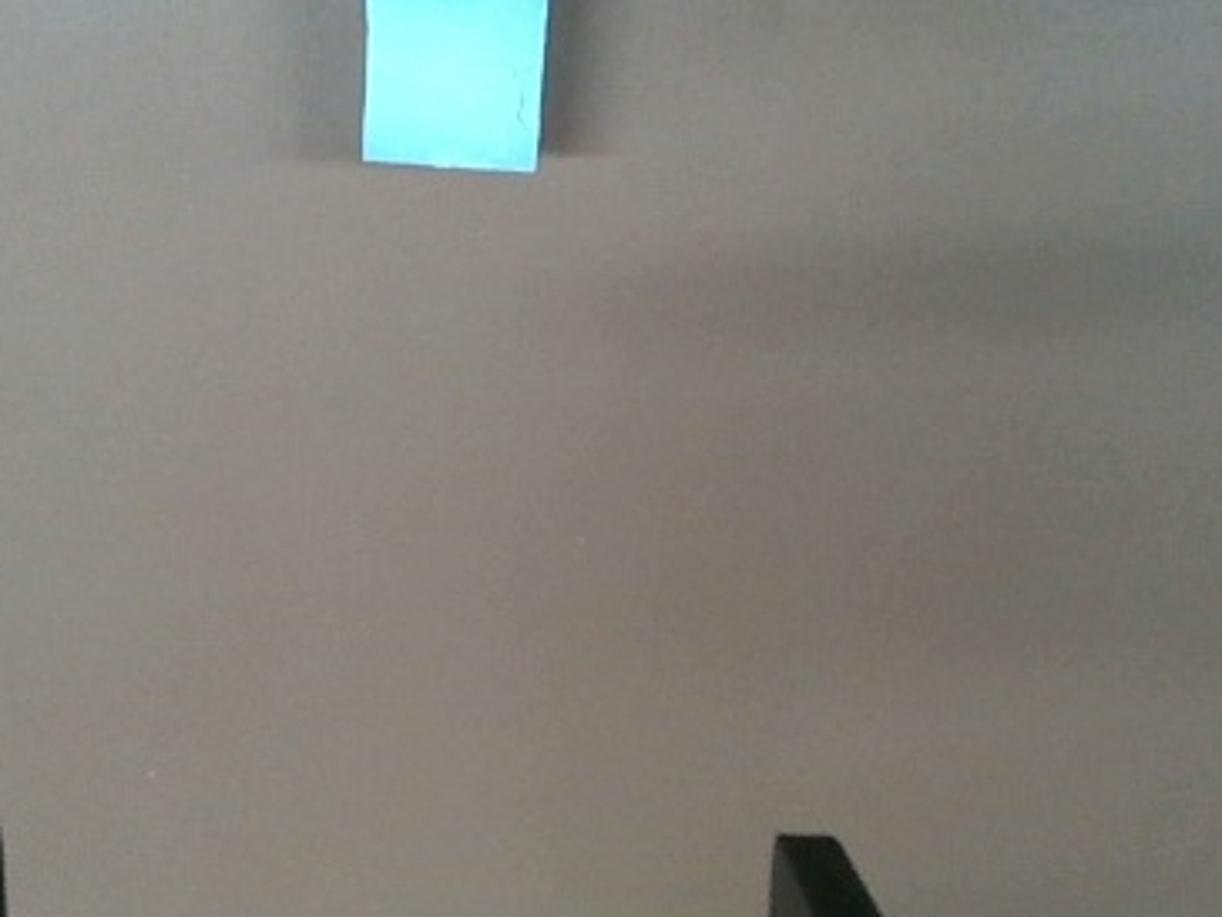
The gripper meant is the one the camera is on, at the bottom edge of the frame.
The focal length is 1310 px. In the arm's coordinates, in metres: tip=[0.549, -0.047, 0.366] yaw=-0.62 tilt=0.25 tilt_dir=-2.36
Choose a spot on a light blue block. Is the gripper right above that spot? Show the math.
Light blue block: at (454, 41)
Spot straight below the gripper: (481, 272)
Offset right in the picture ≈ -0.006 m
Offset up in the picture ≈ 0.091 m
Picture right, in the arm's axes = (cos(yaw), sin(yaw)) = (cos(-0.62), sin(-0.62)) = (0.814, -0.581)
Picture up, in the arm's axes = (-sin(yaw), cos(yaw)) = (0.581, 0.814)
Move = offset right · picture right + offset up · picture up = -0.006 · (0.814, -0.581) + 0.091 · (0.581, 0.814) = (0.048, 0.078) m
Goal = tip + move = (0.549, -0.047) + (0.048, 0.078) = (0.597, 0.031) m
Length of the move = √(0.048² + 0.078²) = 0.092 m
Lined up (within 0.02 m)? 0.092 ≥ 0.02, so no
